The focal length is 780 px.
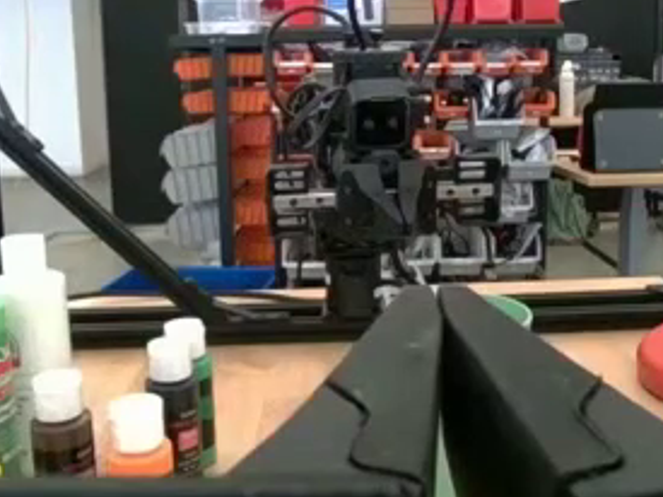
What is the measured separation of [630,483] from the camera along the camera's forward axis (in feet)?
0.187

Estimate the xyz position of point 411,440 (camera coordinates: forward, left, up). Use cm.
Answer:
(6.5, -0.6, -1.5)

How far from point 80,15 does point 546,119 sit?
3518 millimetres

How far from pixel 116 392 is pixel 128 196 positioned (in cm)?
375.6

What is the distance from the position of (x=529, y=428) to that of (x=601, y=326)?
0.749 meters

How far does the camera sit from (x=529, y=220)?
228.0 centimetres

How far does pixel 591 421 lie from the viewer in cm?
6.7

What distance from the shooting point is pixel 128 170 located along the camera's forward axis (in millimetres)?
4290

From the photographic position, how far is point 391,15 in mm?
2229

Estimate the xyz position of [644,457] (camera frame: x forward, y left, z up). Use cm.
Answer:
(6.1, -2.4, -1.6)

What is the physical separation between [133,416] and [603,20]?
4.688 metres

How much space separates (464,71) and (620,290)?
4.916 ft

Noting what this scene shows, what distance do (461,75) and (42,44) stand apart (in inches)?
135.38

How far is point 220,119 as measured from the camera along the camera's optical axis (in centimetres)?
266.0

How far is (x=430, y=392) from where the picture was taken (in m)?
0.074

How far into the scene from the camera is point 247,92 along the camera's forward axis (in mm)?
2657

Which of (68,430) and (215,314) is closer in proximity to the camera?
(68,430)

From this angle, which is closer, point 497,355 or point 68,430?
point 497,355

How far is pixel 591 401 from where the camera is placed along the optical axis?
7.1cm

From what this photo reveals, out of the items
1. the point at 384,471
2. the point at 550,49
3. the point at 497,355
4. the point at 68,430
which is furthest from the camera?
the point at 550,49

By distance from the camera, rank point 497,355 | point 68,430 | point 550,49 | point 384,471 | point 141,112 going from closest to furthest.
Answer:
point 384,471 → point 497,355 → point 68,430 → point 550,49 → point 141,112

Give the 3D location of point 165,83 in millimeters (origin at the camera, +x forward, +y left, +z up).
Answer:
(4220, 901, 898)

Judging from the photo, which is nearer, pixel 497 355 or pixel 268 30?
pixel 497 355
